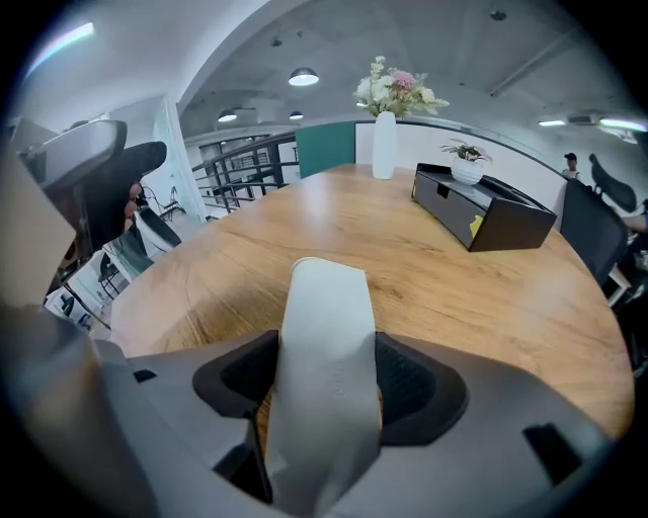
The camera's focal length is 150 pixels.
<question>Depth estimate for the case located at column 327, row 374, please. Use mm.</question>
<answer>75</answer>
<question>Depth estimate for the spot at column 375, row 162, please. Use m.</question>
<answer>0.424</answer>
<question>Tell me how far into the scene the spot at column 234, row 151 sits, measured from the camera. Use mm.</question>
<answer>1272</answer>
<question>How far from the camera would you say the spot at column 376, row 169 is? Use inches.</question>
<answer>17.2</answer>
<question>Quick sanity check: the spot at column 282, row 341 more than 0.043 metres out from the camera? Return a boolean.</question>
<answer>True</answer>
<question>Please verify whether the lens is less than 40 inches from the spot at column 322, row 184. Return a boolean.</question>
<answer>True</answer>
